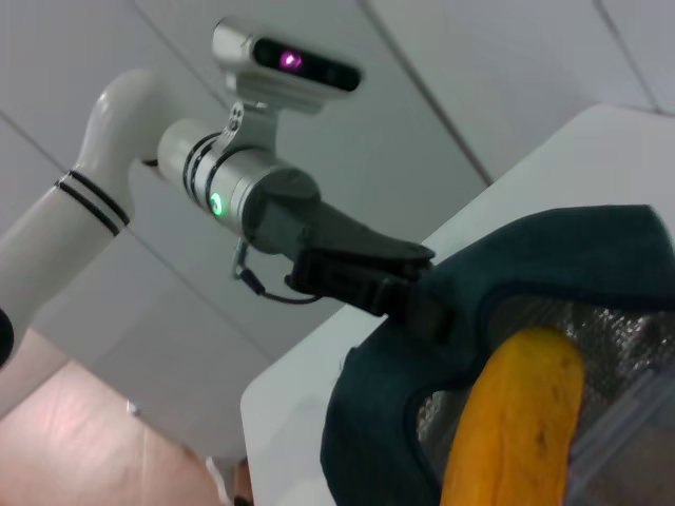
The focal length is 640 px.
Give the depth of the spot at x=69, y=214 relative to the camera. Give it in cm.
The spot at x=69, y=214 sits about 50.1 centimeters away.
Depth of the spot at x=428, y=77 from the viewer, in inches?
The depth is 47.6 inches.
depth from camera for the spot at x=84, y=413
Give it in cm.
Roughly 306.9 centimeters.
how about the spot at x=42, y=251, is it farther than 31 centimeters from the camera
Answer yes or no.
yes
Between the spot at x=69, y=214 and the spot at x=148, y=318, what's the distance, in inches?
Best guess: 42.0 inches.
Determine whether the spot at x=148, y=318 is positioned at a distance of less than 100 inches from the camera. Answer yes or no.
yes
